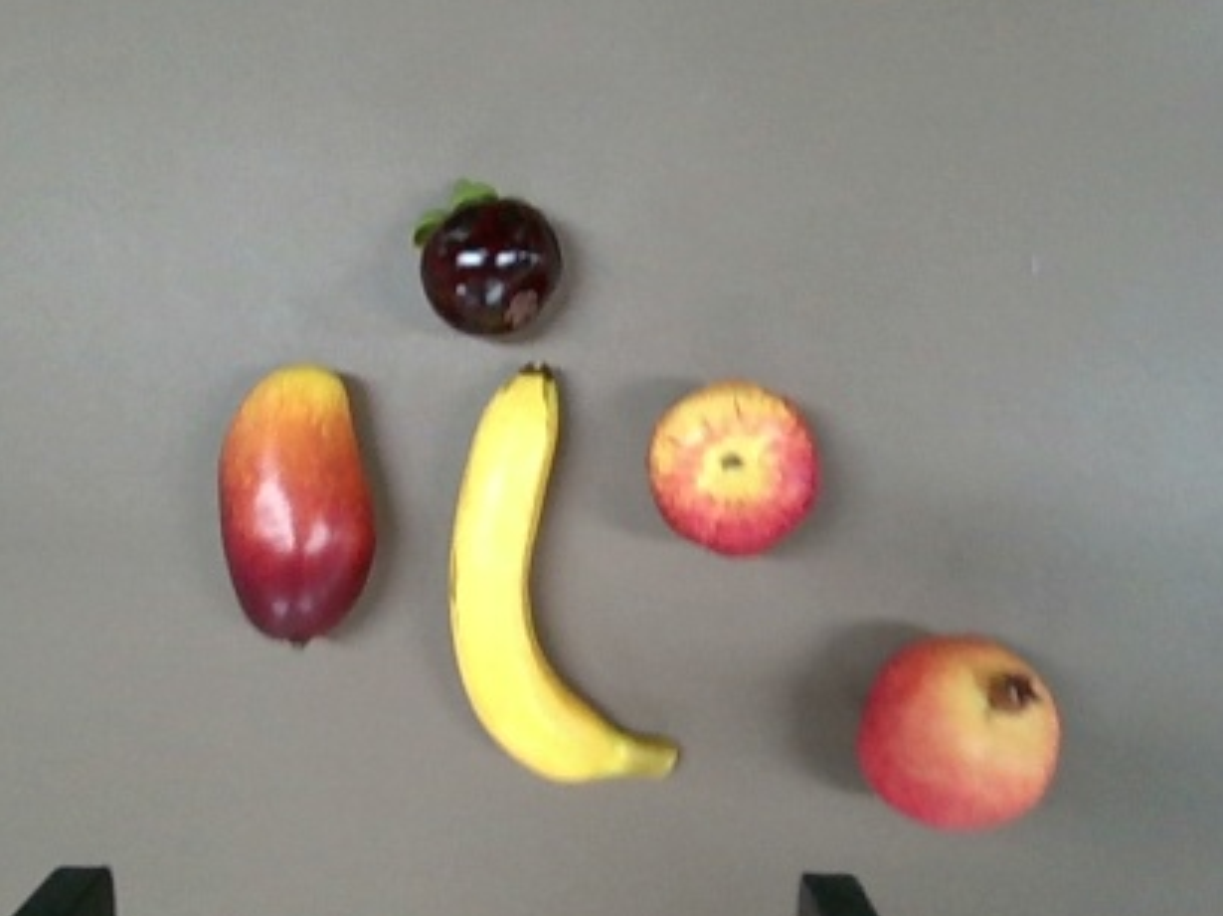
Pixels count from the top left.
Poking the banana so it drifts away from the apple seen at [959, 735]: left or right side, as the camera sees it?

right

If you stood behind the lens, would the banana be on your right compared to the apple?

no

